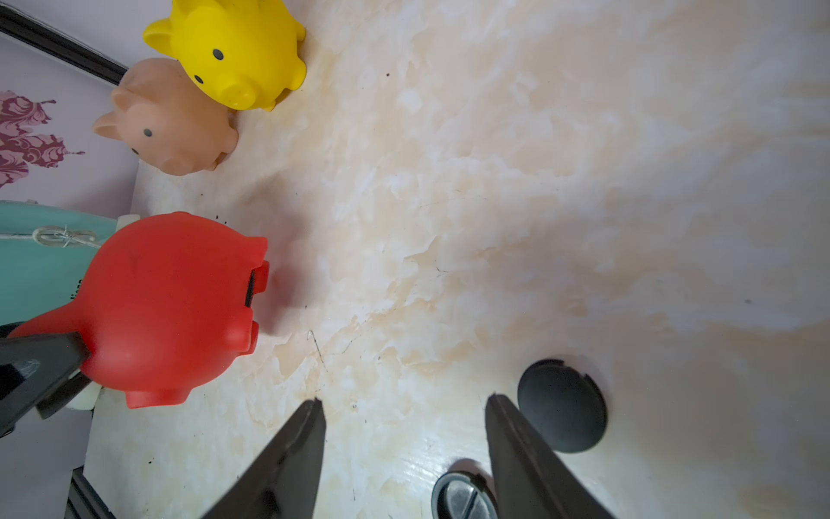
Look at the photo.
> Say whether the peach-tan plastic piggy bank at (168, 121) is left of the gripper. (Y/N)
Y.
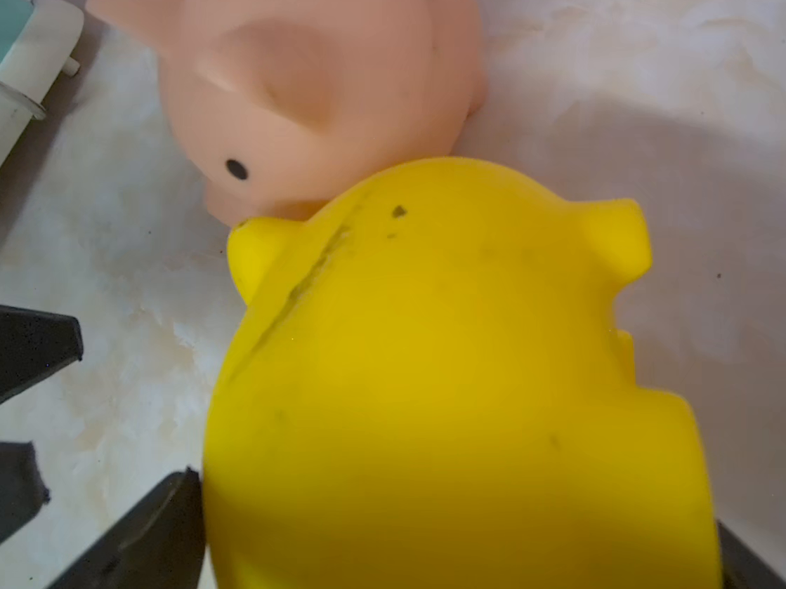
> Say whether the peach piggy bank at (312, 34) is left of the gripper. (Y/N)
Y.
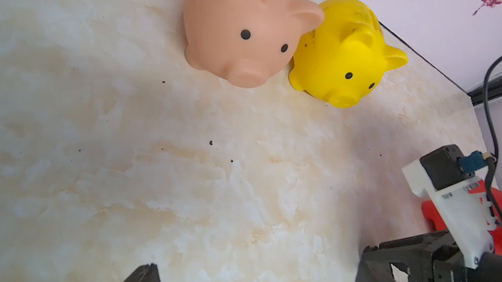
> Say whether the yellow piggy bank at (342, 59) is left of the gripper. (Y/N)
N.
